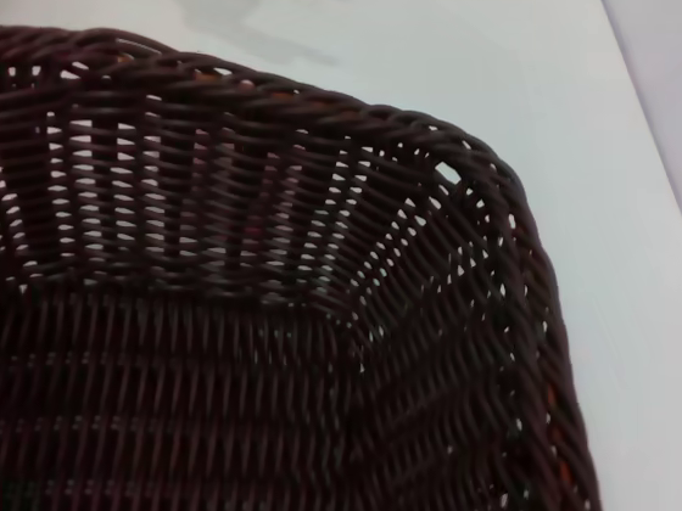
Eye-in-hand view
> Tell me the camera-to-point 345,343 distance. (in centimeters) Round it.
30 centimetres
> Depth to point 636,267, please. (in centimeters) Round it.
40 centimetres
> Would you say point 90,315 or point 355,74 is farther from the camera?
point 355,74
